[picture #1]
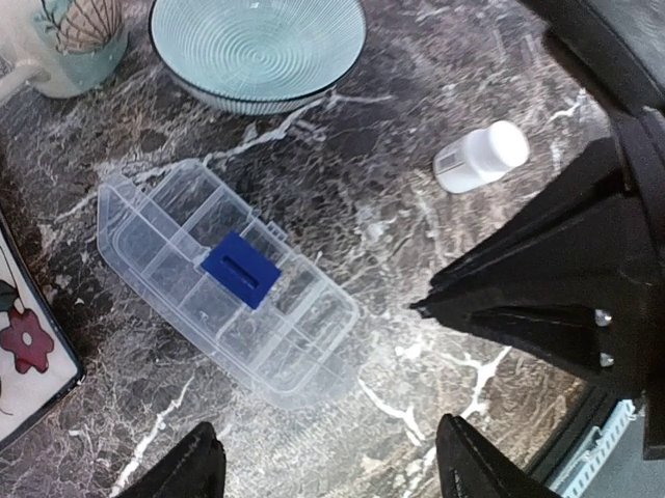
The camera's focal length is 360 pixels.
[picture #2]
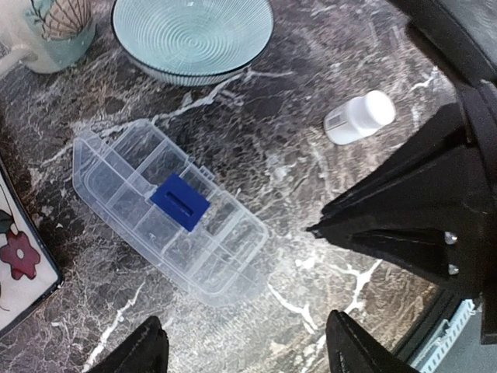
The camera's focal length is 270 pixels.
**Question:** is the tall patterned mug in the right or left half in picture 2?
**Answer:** left

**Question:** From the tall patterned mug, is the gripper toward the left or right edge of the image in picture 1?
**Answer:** right

